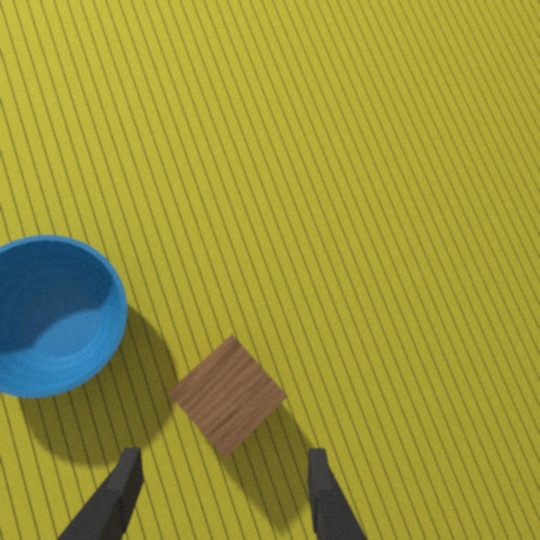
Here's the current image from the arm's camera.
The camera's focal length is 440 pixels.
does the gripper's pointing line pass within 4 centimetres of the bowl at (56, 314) no
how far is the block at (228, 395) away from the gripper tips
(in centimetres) 6.7
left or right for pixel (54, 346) left
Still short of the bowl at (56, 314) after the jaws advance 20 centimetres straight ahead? no
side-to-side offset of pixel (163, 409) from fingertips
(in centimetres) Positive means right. -4.6
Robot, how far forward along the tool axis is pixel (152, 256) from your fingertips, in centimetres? 13.7
